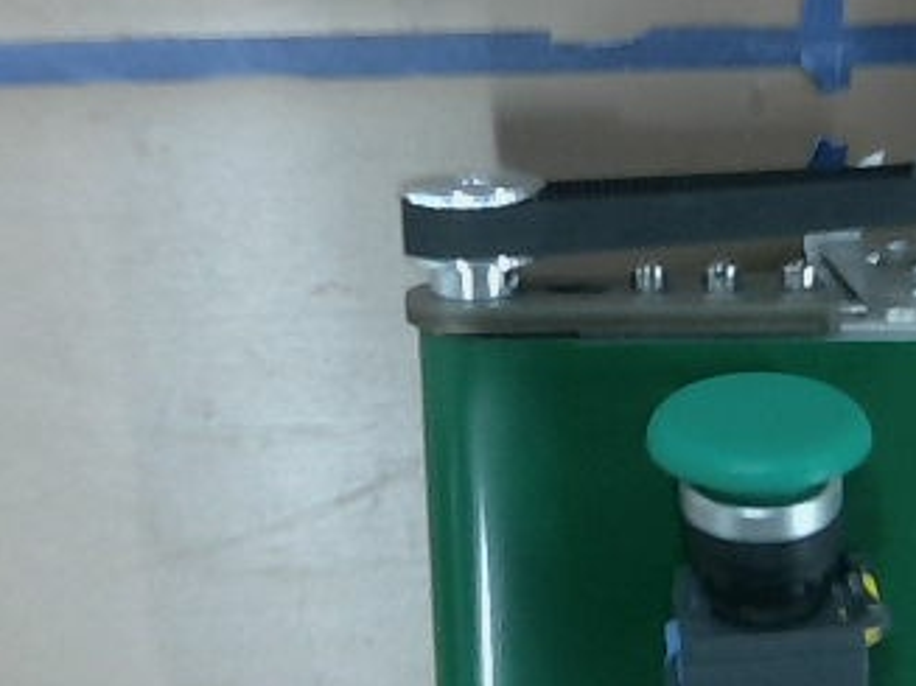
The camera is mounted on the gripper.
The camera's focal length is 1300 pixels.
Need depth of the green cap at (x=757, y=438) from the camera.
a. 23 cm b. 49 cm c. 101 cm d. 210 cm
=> a
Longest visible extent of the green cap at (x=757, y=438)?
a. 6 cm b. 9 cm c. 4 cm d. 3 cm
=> c
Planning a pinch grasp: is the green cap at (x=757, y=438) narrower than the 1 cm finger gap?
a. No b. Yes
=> a
